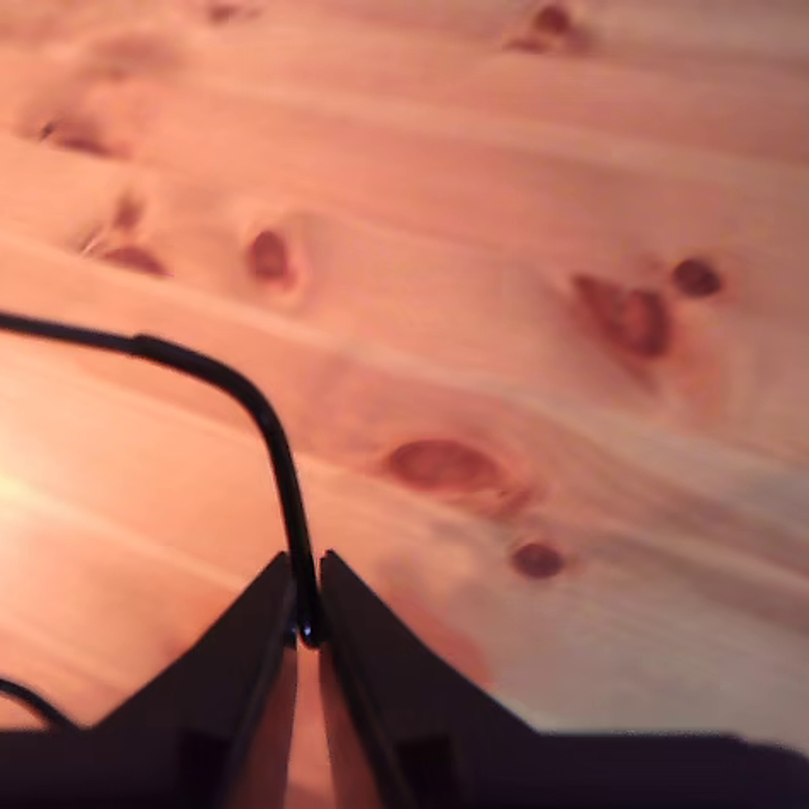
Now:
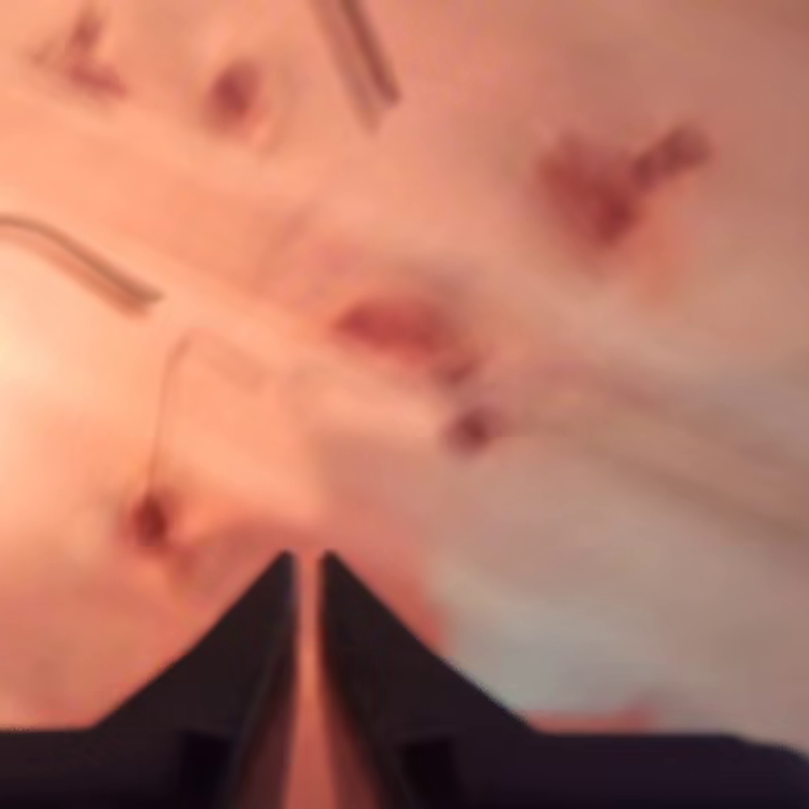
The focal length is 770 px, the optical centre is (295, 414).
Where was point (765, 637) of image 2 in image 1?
out of view
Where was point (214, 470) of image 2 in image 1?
hidden
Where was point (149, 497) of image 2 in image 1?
hidden
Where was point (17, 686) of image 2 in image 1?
out of view
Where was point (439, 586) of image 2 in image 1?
hidden
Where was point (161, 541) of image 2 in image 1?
hidden
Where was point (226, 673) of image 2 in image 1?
on the gripper
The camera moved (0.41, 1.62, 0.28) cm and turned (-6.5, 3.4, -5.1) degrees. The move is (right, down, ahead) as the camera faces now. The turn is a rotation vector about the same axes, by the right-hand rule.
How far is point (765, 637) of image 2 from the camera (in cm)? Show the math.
In image 1: out of view, so can't triangulate
Estimated depth ~ 21.5 cm
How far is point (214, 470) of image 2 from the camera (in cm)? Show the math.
In image 1: hidden, so can't triangulate
Estimated depth ~ 25.0 cm
